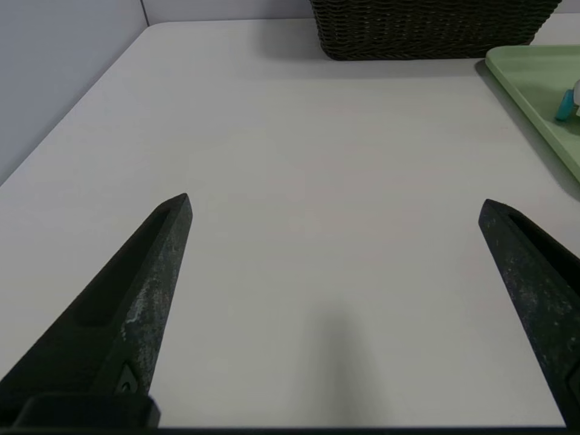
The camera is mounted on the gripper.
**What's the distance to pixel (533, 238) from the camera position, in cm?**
9.8

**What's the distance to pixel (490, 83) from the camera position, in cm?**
38.3

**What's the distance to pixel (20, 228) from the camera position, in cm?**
27.3

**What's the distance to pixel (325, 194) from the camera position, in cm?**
27.6

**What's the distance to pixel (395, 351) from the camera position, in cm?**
18.7

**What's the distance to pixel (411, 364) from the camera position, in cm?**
18.2

